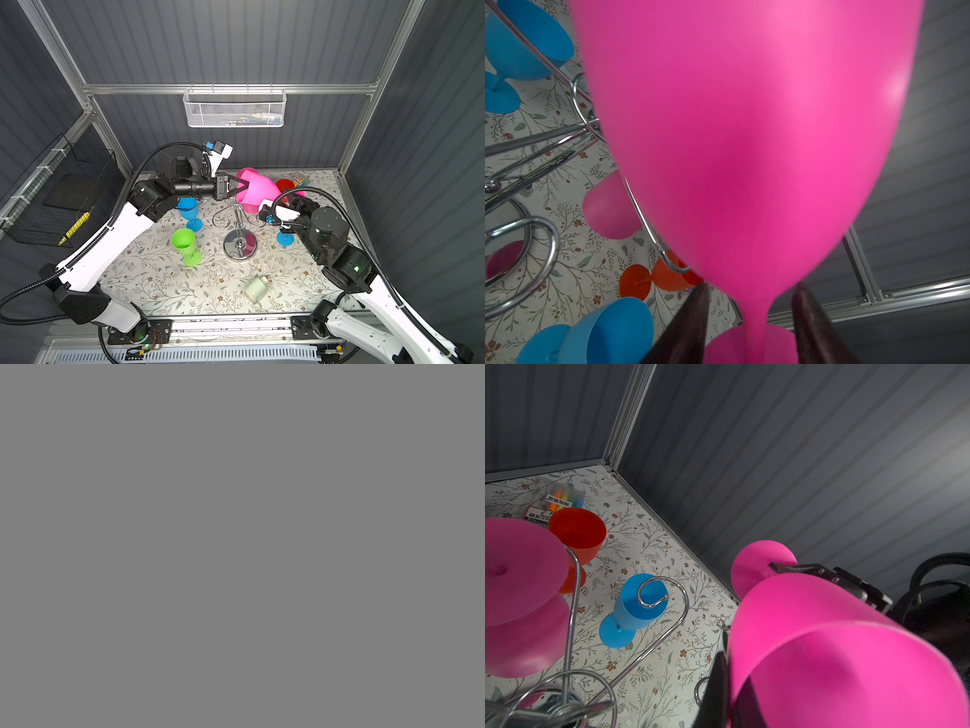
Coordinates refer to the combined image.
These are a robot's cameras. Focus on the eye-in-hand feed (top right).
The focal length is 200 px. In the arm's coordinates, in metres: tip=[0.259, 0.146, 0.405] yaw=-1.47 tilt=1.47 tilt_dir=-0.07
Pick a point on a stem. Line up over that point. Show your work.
Stem: at (755, 325)
Spot straight below the gripper: (749, 294)
Gap right in the picture ≈ -0.009 m, after correcting for the viewing angle (in raw pixels, the point is right of the landing spot)
Gap up in the picture ≈ -0.015 m
Picture right, in the arm's axes = (cos(yaw), sin(yaw)) = (cos(-1.47), sin(-1.47)) = (0.101, -0.995)
Picture up, in the arm's axes = (-sin(yaw), cos(yaw)) = (0.995, 0.101)
Move = gap right × picture right + gap up × picture up = -0.009 × (0.101, -0.995) + (-0.015) × (0.995, 0.101) = (-0.016, 0.007) m
Goal = tip + move = (0.259, 0.146) + (-0.016, 0.007) = (0.243, 0.153) m
Distance to move = √((-0.016)² + 0.007²) = 0.017 m
Lined up before the move (within 0.02 m)? 0.017 < 0.02, so yes
